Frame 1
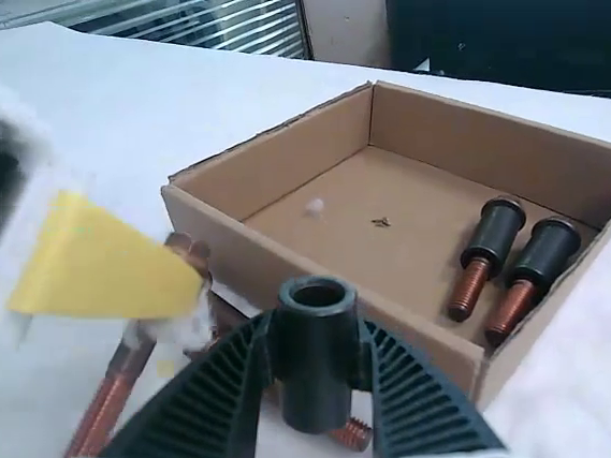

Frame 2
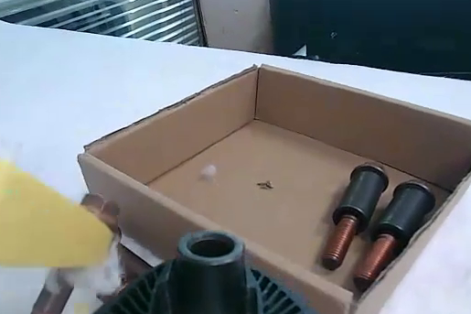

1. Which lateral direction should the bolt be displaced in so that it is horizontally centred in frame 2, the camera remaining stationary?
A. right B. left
B. left
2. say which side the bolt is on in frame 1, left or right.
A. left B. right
B. right
